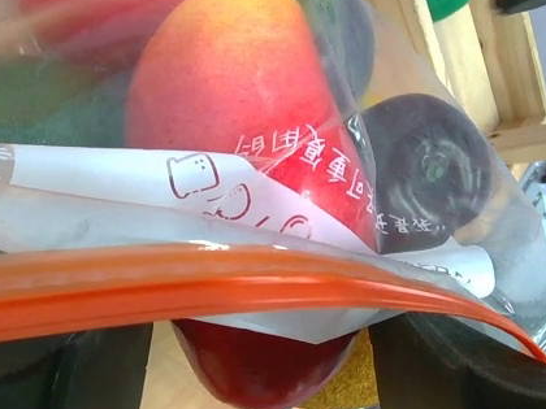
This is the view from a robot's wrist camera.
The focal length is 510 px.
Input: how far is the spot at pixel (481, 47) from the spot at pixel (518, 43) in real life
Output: 34 millimetres
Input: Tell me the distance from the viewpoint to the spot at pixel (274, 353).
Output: 119 millimetres
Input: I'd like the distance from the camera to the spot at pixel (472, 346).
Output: 89 millimetres
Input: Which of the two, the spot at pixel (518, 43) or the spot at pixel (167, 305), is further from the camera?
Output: the spot at pixel (518, 43)
